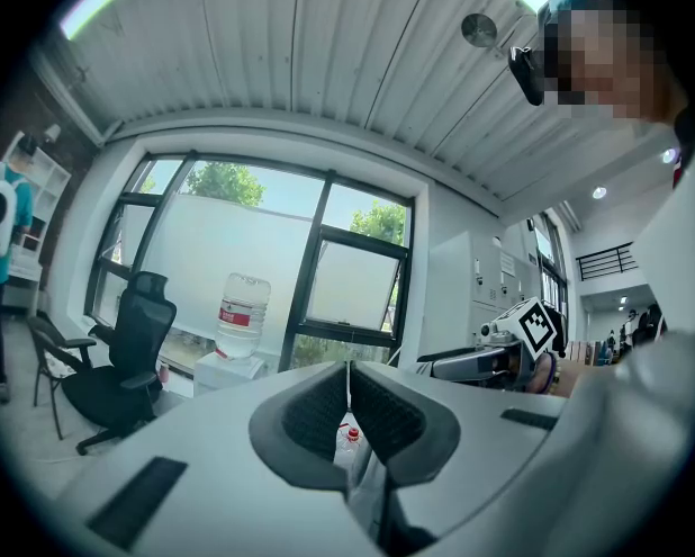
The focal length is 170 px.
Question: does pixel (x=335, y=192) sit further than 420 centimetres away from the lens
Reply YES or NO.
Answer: NO.

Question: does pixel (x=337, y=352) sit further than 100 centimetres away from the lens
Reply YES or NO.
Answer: YES.

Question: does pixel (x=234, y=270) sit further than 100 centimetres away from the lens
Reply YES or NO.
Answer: YES.

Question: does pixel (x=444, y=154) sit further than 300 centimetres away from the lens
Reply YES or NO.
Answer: NO.

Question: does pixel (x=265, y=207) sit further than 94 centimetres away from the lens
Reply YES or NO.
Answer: YES.

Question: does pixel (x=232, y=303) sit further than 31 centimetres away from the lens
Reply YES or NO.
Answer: YES.

